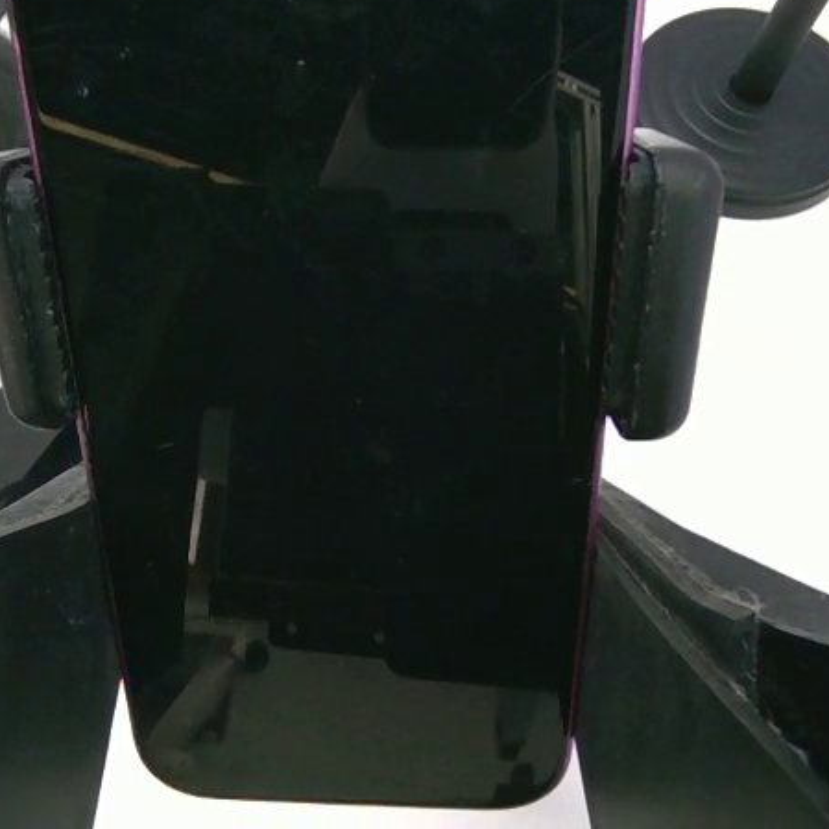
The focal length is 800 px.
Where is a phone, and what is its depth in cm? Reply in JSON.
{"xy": [329, 122], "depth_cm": 8.1}
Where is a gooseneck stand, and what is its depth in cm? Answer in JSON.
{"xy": [754, 95], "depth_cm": 35.4}
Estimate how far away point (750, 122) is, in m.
0.36
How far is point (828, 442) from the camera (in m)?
0.32
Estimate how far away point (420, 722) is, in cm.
10.9
